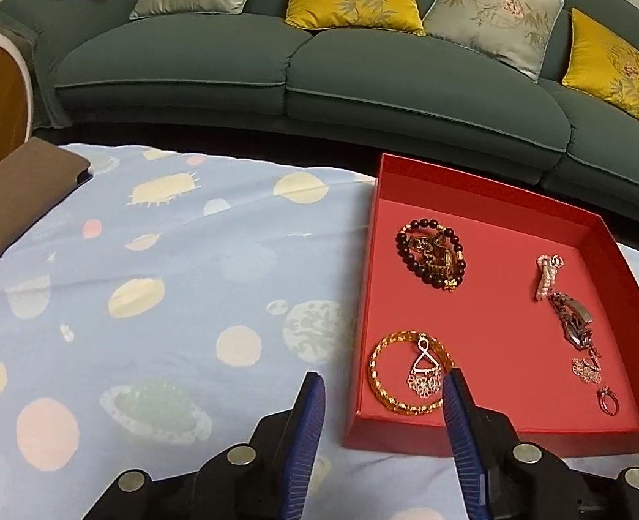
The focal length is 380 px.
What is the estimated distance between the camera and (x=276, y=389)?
215 millimetres

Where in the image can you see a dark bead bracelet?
(433,255)

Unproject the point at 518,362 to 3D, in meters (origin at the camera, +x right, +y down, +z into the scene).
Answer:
(0.142, 0.073, 0.240)

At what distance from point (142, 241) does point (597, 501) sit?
0.32 m

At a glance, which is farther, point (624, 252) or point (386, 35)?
point (386, 35)

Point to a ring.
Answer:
(608, 402)

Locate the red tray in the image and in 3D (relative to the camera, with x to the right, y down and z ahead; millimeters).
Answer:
[514,327], at (150, 51, 263)

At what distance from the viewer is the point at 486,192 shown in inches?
12.98

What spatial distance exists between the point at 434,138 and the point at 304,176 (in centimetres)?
57.4

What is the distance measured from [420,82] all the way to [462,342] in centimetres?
71.4

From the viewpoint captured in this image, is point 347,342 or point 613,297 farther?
point 613,297

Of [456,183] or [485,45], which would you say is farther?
[485,45]

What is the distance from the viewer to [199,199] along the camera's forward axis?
0.33 m

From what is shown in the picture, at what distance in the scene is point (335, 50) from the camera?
81.9 cm

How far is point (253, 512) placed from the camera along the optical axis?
6.4cm

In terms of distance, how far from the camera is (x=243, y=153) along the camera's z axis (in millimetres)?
1121

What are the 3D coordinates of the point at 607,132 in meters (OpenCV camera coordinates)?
(0.761, -0.373, 0.774)

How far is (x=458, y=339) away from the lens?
251 mm

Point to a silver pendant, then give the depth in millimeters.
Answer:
(425, 374), 227 millimeters

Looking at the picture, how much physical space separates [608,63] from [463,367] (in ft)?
4.42

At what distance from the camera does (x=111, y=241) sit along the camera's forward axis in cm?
28.5
